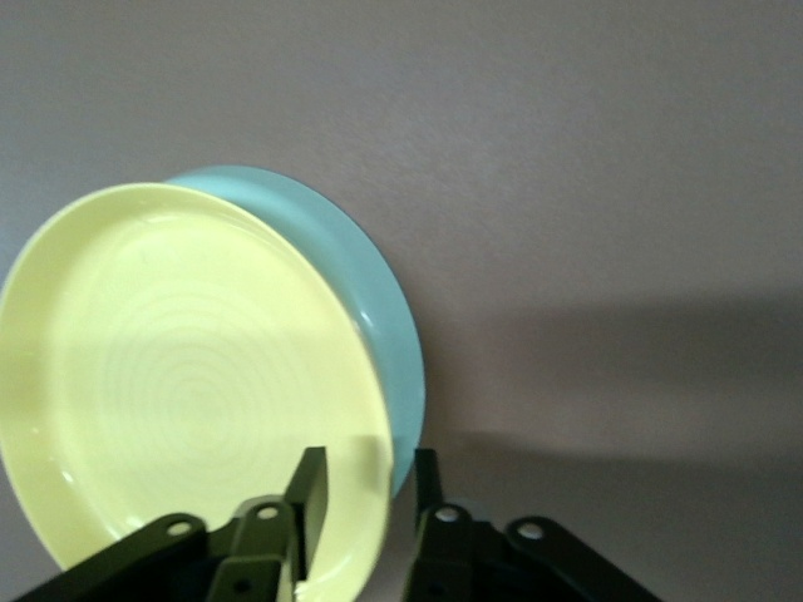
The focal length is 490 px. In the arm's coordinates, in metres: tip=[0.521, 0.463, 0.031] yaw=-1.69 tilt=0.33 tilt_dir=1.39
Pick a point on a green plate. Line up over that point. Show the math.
Green plate: pixel (370, 295)
Spot straight below the gripper: (381, 469)
Gap right in the picture ≈ -0.009 m
Gap up in the picture ≈ 0.060 m
Picture right, in the arm's axes = (cos(yaw), sin(yaw)) = (cos(-1.69), sin(-1.69)) = (-0.119, -0.993)
Picture up, in the arm's axes = (-sin(yaw), cos(yaw)) = (0.993, -0.119)
Move = gap right * picture right + gap up * picture up = -0.009 * (-0.119, -0.993) + 0.060 * (0.993, -0.119) = (0.061, 0.002) m
New position = tip + move = (0.521, 0.463) + (0.061, 0.002) = (0.582, 0.465) m
Distance to move = sqrt(0.061^2 + 0.002^2) = 0.061 m
Lined up before moving (within 0.02 m)? 0.061 >= 0.02, so no
